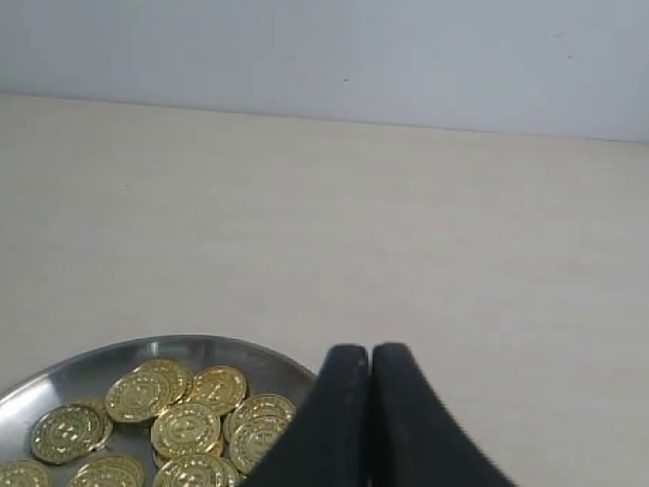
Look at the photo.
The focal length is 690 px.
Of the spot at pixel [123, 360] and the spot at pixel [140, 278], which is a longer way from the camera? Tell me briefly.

the spot at pixel [140, 278]

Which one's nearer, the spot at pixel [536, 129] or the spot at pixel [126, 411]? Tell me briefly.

The spot at pixel [126, 411], I think.

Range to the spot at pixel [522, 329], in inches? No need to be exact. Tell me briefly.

Depth: 17 inches.

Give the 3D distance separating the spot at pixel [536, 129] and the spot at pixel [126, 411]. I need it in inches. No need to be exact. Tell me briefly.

approx 19 inches

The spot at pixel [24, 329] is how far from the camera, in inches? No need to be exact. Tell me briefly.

Around 18 inches.

